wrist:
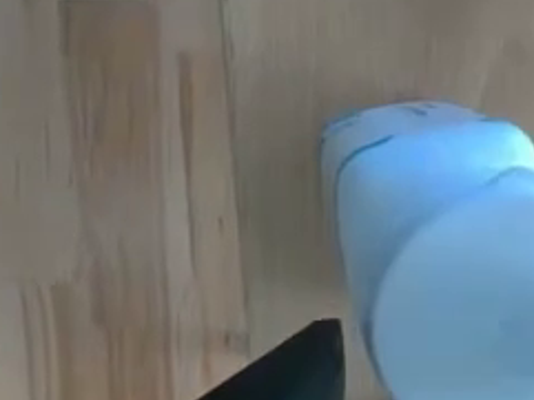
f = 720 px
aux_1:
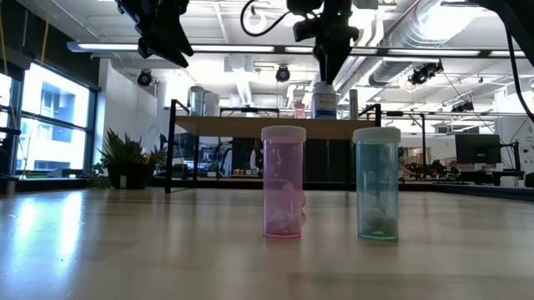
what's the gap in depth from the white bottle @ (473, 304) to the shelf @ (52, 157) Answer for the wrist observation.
The front-to-back separation from the white bottle @ (473, 304) back to the shelf @ (52, 157) is 23.3 cm.
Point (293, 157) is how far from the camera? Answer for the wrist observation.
Relative to the camera, point (293, 157) sits at a depth of 17.9 cm.
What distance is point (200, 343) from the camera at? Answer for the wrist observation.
The z-distance from the camera to point (200, 343) is 35.0 cm.
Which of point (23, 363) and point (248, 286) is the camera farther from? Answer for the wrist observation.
Measured from the camera, the farther of point (23, 363) and point (248, 286) is point (23, 363).
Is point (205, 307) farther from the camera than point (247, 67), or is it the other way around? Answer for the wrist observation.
Seen from the camera, of point (205, 307) and point (247, 67) the further one is point (205, 307).
